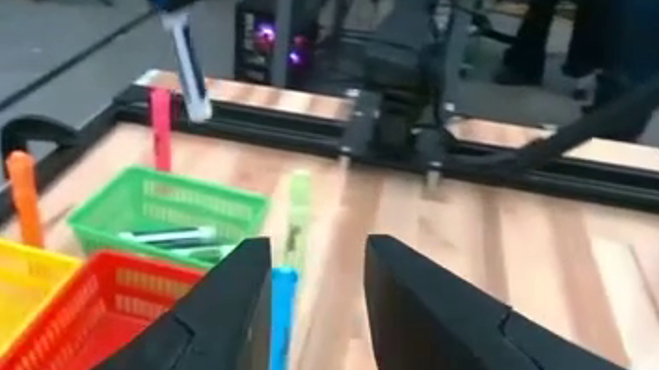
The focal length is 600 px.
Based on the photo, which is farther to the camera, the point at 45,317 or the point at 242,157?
the point at 242,157

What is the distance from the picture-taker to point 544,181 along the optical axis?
0.73 m

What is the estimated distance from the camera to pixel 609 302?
0.58 m

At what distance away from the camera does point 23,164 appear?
1.508ft

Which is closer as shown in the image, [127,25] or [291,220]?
[291,220]

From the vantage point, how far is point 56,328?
0.42 m

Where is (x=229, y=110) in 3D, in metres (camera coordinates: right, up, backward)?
(-0.137, 0.102, -0.812)

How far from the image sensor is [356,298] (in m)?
0.55

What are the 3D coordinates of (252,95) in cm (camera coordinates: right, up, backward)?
(-11.8, 13.5, -89.8)

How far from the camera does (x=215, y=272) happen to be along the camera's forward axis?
0.09 m

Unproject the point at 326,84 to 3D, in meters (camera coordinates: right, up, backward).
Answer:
(-0.018, 0.417, -2.494)

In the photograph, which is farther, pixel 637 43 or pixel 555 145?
pixel 637 43

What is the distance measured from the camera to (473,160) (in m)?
0.74

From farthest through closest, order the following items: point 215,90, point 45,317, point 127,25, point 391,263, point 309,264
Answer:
point 127,25
point 215,90
point 309,264
point 45,317
point 391,263

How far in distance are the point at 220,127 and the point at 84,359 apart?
39.2cm

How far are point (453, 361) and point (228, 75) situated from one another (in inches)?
120.56

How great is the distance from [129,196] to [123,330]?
0.15m

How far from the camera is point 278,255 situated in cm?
58.6

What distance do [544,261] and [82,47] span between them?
321.1 centimetres

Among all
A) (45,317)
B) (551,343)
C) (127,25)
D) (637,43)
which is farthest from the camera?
(127,25)

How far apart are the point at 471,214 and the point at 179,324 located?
638 mm

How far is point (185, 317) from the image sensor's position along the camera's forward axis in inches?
2.86

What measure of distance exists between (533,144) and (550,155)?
0.89 inches
